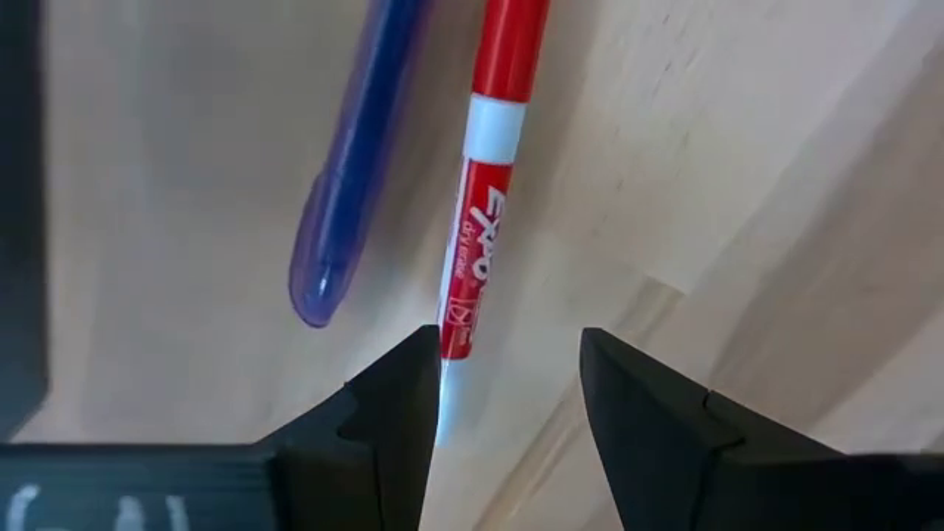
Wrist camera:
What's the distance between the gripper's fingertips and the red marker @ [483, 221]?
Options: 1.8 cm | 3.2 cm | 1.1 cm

3.2 cm

